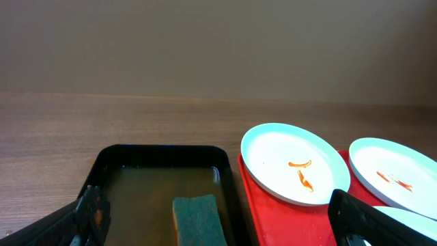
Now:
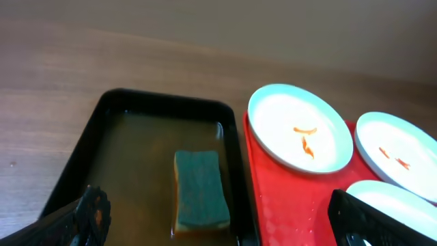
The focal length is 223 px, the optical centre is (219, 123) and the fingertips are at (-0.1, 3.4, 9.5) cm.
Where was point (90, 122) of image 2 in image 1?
[88, 180]
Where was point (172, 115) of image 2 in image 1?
[168, 165]
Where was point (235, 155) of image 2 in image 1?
[233, 197]
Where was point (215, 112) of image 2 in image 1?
[209, 157]
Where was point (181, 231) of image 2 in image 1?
out of view
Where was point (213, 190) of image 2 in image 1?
[213, 235]
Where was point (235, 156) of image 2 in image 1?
[233, 198]
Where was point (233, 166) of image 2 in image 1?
[232, 208]
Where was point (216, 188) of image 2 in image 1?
[216, 232]
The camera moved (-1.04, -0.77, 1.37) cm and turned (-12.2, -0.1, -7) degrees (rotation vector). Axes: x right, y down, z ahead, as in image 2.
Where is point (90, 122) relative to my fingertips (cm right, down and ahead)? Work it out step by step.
Match in image 1: (88, 180)
Lens distortion: small
Corrected for the turn = (88, 180) rotated by (12.2, 0.1, 7) degrees = (89, 116)
Shift in y = 116 - 122 = -6 px, too small to triangulate
Estimated depth ≈ 26.4 cm
Right of the camera ≈ -15.5 cm
Down from the camera ≈ -0.1 cm
From the fingertips = (right, down, depth) - fingertips = (-15.5, -0.1, 26.4) - (-0.1, 3.4, 9.5) = (-15.4, -3.5, 16.9) cm
Would closing now pinch that exact spot? no
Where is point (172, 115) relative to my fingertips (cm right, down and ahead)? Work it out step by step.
Match in image 1: (168, 165)
Lens distortion: small
Corrected for the turn = (168, 165) rotated by (12.2, 0.1, 7) degrees = (167, 111)
Shift in x = 167 - 172 = -5 px, too small to triangulate
Estimated depth ≈ 34.4 cm
Right of the camera = (x - centre x) * depth / focal length = (172 - 219) * 34.4 / 223 = -7.3 cm
Down from the camera = (y - centre y) * depth / focal length = (115 - 123) * 34.4 / 223 = -1.2 cm
From the fingertips = (right, down, depth) - fingertips = (-7.3, -1.2, 34.4) - (-0.1, 3.4, 9.5) = (-7.2, -4.6, 24.9) cm
Would closing now pinch that exact spot? no
